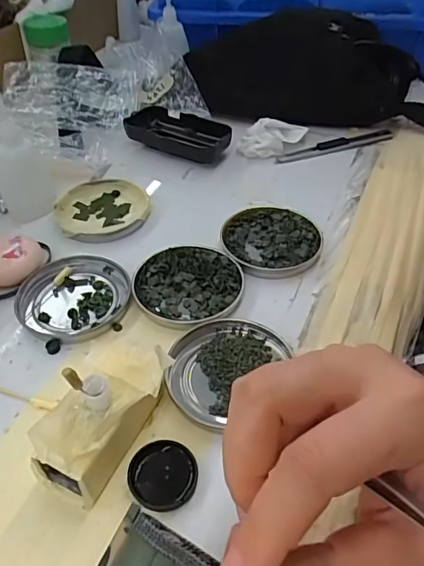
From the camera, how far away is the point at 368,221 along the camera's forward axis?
397 millimetres

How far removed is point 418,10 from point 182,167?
0.348 m

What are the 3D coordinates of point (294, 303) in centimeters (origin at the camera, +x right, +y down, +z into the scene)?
(5.9, 1.5, 35.2)

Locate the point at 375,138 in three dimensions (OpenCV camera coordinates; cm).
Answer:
(17.0, -15.0, 51.4)

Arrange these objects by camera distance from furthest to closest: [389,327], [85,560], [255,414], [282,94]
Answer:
[282,94] > [389,327] > [85,560] > [255,414]

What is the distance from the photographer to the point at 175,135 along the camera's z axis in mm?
524

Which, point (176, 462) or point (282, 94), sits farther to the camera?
point (282, 94)

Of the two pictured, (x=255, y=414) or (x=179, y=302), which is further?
(x=179, y=302)

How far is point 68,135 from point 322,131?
0.269 metres

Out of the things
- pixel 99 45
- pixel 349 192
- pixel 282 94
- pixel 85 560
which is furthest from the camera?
pixel 99 45

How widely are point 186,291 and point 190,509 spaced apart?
0.155 metres

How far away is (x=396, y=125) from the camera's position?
527 millimetres

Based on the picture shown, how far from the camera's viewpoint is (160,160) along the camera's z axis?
49.8 centimetres

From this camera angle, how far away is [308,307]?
1.149 feet

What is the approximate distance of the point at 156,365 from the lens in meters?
0.271

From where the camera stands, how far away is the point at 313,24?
1.618 feet

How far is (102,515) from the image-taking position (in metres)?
0.245

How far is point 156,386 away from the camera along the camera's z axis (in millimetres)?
259

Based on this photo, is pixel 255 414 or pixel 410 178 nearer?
pixel 255 414

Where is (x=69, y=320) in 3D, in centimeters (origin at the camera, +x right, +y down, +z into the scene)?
(-9.9, 2.6, 33.8)

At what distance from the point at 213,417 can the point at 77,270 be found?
0.539 feet

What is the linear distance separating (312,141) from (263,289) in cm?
22.2

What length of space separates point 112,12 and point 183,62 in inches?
9.78
